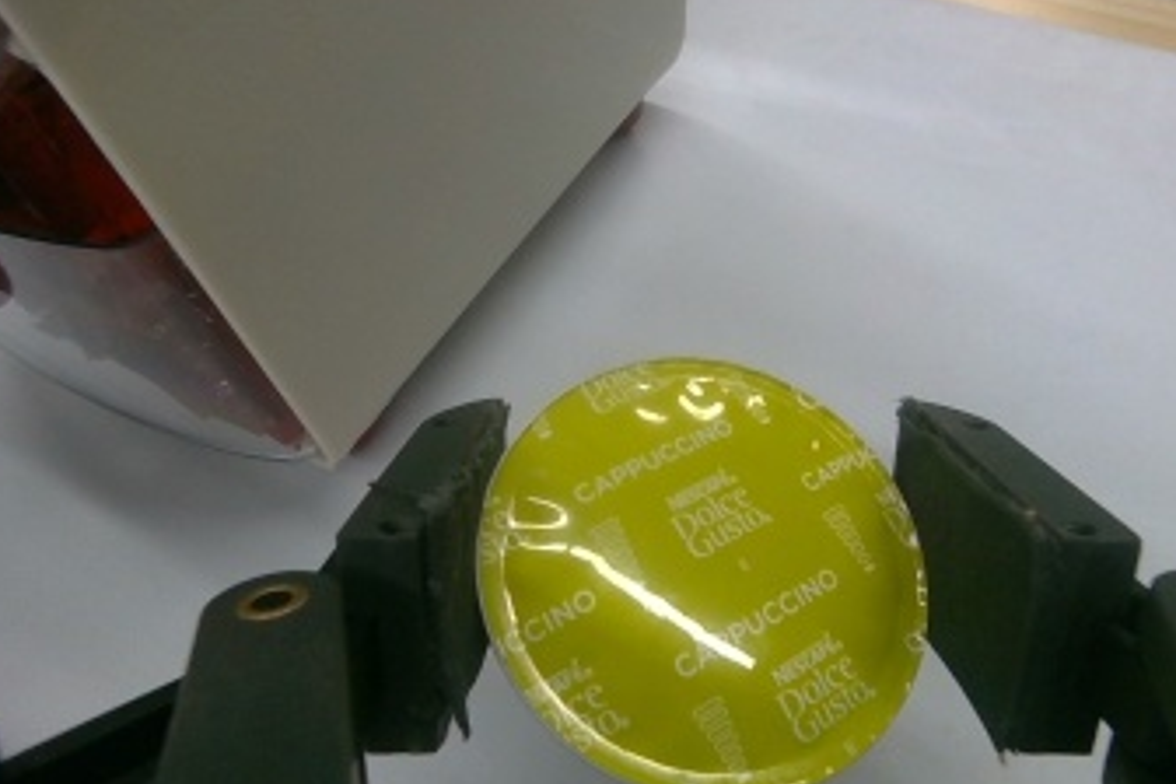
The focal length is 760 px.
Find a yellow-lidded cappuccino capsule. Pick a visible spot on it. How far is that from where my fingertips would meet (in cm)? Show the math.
Where the fingertips would meet: pixel (692, 446), depth ≈ 11.2 cm
Yellow-lidded cappuccino capsule: pixel (701, 589), depth ≈ 8.2 cm
Forward = object depth - fingertip depth = 8.2 - 11.2 = -3.0 cm
Right of the fingertips ≈ -0.1 cm
Down from the fingertips ≈ 1.4 cm
Straight-line distance = √(forward² + right² + down²) = √((-3.0)² + (-0.1)² + 1.4²) = 3.3 cm
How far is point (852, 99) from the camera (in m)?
0.242
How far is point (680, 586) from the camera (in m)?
0.082
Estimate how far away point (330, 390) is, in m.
0.138
